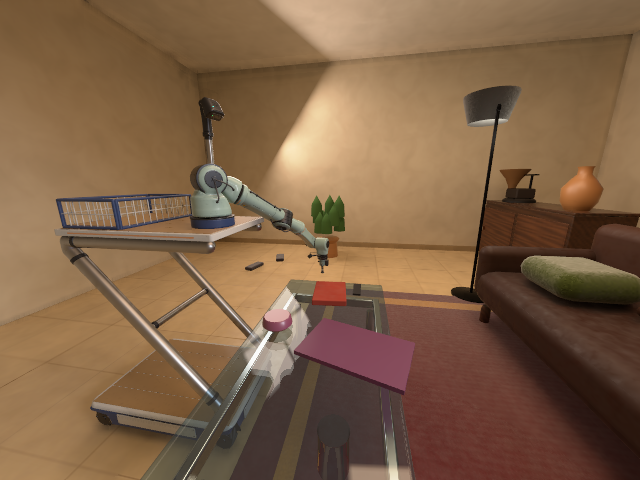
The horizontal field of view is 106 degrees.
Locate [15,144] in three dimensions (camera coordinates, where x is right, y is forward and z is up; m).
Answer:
(-2.591, 2.066, 0.813)

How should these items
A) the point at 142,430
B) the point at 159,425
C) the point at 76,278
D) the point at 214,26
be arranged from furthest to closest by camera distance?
the point at 214,26 > the point at 76,278 > the point at 142,430 > the point at 159,425

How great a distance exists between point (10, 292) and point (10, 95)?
5.428 feet

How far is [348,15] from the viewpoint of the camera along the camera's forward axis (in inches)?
109.21

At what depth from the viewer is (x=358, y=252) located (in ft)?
13.356

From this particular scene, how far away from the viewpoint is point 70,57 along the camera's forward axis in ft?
7.959

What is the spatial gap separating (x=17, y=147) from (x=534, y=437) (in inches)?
159.64

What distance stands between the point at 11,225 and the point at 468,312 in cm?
400.1

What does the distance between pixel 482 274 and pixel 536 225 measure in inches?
49.42

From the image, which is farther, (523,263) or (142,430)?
(523,263)

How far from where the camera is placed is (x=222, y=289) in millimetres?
2686

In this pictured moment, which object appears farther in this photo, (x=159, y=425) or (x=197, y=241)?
(x=159, y=425)

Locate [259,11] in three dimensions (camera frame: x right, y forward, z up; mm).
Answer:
(-673, 2701, 2541)

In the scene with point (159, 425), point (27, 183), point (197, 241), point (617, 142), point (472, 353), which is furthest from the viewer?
point (617, 142)

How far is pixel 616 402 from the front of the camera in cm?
88.9

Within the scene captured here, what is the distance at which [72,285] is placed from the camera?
2.511 m

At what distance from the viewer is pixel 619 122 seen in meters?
3.279

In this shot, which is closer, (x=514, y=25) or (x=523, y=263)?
(x=523, y=263)

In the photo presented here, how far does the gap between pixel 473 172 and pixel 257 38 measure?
12.039ft

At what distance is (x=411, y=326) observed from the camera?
6.365ft

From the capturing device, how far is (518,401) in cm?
127.4

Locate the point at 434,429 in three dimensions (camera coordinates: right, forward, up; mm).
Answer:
(534, 1132, -884)

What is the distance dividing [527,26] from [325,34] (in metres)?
2.487
